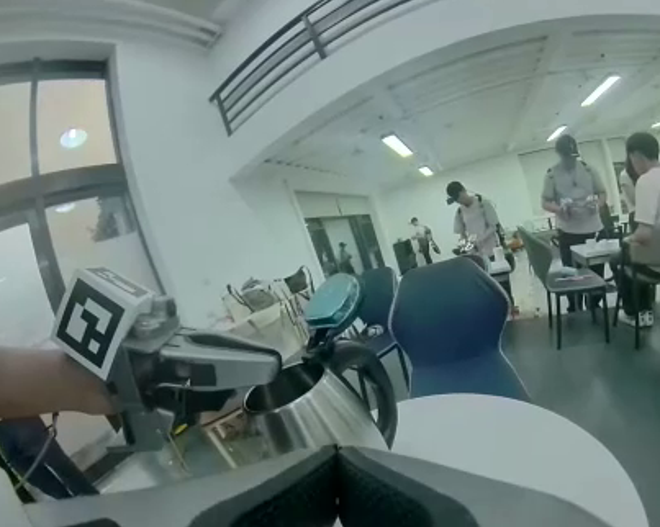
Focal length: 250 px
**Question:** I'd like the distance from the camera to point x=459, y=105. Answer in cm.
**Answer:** About 344.8 cm.

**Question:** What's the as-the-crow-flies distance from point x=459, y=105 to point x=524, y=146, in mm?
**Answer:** About 3248 mm.

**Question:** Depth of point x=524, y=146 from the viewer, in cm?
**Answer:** About 511.3 cm.

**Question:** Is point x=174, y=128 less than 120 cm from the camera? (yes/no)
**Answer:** No.

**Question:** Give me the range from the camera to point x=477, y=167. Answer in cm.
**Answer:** About 571.9 cm.

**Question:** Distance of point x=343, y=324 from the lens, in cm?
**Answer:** About 26.7 cm.

